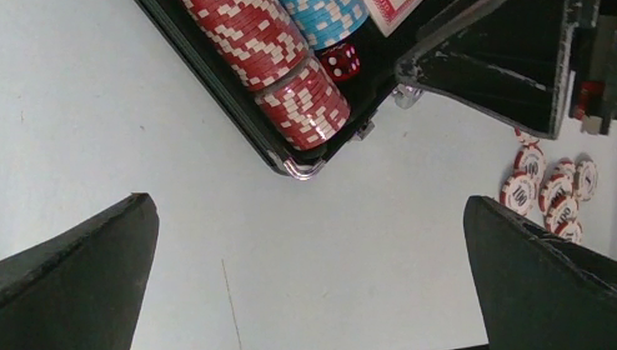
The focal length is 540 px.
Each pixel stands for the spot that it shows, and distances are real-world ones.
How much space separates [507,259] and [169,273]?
213 mm

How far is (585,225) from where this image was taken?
50.8 centimetres

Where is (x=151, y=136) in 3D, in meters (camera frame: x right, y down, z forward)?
(-0.080, -0.020, 0.276)

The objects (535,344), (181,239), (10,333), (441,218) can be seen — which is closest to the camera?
(10,333)

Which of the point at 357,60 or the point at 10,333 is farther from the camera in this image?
the point at 357,60

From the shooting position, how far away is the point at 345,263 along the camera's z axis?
35.5cm

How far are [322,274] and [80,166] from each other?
0.162 meters

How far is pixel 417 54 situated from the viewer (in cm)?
24.3

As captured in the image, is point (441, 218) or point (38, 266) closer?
point (38, 266)

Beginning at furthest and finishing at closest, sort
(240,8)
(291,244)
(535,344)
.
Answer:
(291,244)
(240,8)
(535,344)

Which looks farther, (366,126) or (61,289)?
(366,126)

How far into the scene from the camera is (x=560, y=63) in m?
0.190

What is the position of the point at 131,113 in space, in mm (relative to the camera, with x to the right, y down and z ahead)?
(-89, -31, 269)

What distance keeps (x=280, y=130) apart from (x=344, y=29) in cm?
6.2

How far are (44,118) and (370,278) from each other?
0.226m

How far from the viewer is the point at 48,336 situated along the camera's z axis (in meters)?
0.091

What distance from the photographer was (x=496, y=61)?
219mm

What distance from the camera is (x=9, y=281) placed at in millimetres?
87

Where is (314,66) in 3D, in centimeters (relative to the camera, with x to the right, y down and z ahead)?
(0.3, -5.5, 26.9)

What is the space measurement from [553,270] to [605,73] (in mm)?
128

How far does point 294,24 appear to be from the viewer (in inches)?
10.37

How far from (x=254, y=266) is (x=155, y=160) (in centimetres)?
8.7

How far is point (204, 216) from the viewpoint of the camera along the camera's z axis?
29.8 centimetres
